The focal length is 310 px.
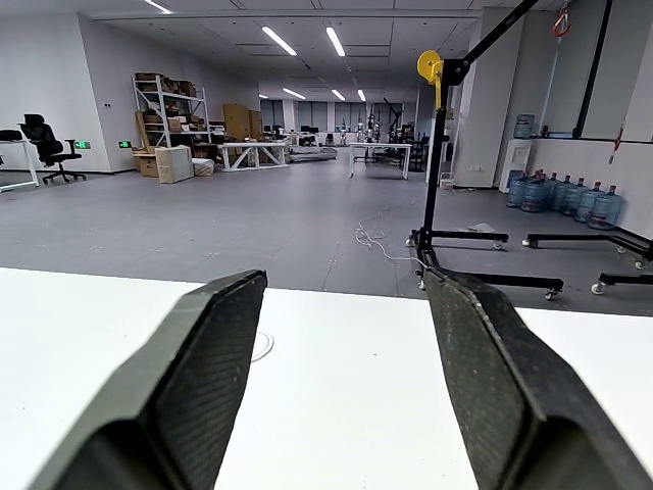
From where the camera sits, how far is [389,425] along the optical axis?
0.837ft

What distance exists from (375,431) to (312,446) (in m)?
0.052

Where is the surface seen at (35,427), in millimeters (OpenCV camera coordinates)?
(-242, 134, 243)

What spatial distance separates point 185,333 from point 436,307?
66 mm

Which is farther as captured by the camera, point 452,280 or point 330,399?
point 330,399

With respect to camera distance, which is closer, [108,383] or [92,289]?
[108,383]

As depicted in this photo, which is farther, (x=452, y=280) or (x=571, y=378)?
(x=452, y=280)

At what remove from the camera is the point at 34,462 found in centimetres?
21.6

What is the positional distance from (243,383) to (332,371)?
24.0 centimetres

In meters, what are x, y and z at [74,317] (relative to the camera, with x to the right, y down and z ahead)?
(-0.323, 0.071, 0.380)

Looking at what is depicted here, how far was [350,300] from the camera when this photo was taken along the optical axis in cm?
43.5

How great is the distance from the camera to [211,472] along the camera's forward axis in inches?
2.67

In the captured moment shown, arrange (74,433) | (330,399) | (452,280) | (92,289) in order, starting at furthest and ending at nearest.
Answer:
(92,289)
(330,399)
(452,280)
(74,433)

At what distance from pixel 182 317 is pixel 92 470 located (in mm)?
28

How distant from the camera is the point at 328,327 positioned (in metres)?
0.378

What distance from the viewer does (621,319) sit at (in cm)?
40.9

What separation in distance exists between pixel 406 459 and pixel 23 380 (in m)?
0.353

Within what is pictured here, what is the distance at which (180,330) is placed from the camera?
6.3cm

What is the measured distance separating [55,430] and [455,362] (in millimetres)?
320

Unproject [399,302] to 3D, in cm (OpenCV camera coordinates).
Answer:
(8.7, 6.0, 43.2)

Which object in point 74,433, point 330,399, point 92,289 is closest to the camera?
point 74,433

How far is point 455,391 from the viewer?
0.257ft

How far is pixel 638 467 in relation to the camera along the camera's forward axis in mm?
43
